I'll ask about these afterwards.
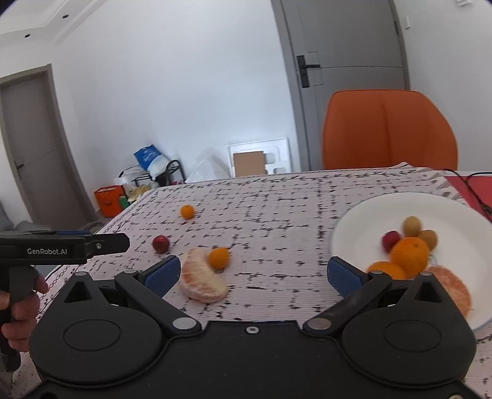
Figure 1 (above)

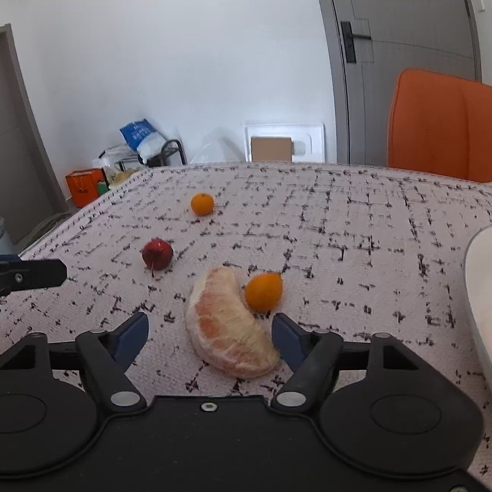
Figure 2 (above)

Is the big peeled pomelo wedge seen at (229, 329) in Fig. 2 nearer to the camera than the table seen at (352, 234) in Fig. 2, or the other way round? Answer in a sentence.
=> That's the big peeled pomelo wedge.
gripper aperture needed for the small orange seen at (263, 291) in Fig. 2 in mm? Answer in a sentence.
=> It measures about 25 millimetres.
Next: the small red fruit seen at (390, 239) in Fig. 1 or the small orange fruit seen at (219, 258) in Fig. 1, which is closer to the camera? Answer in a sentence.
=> The small red fruit is the nearer one.
